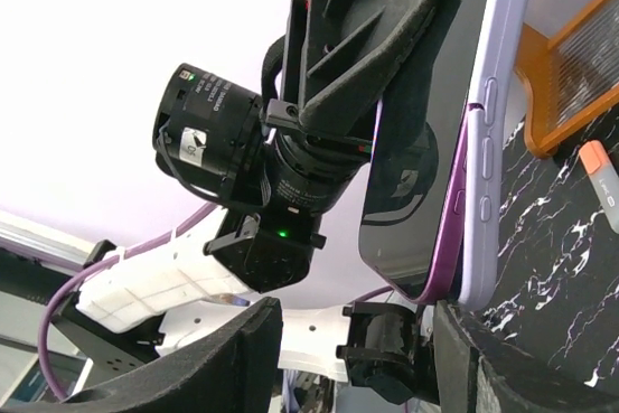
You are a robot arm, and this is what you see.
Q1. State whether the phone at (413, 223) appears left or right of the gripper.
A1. Right, I think.

